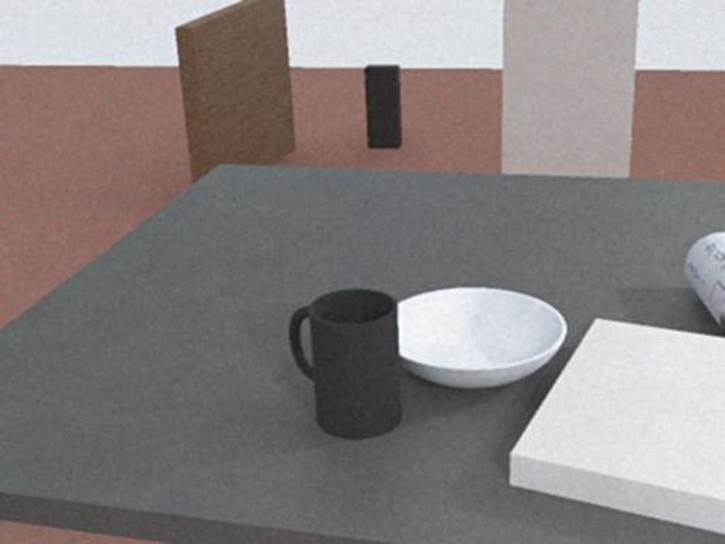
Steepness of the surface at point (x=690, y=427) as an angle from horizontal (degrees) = 0
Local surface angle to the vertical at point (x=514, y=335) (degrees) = 55
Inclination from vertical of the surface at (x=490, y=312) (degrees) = 41
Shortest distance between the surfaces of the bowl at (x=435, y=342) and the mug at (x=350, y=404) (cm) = 1.1
